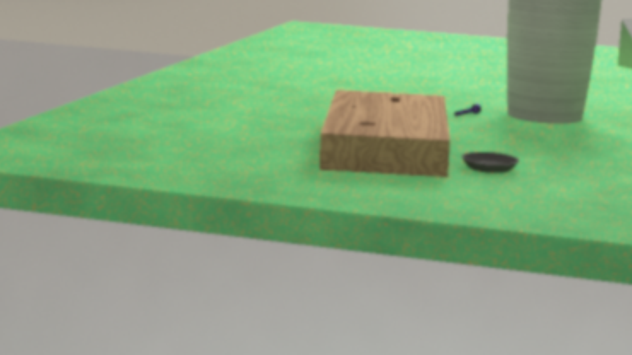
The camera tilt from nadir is 76 degrees.
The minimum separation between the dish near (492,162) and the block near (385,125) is 1.2 cm.
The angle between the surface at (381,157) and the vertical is 0 degrees.
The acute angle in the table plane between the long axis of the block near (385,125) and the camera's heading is 4 degrees.
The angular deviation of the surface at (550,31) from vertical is 2 degrees.
